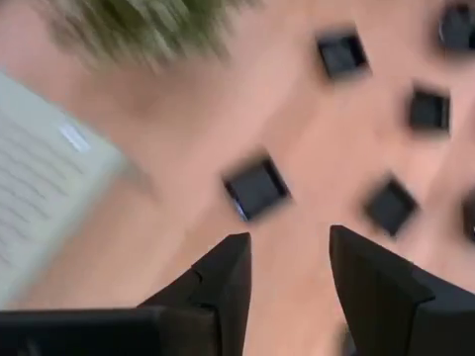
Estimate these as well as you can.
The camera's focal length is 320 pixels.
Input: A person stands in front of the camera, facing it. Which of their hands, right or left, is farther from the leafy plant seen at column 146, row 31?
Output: Left
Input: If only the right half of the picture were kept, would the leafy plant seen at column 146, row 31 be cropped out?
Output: Yes
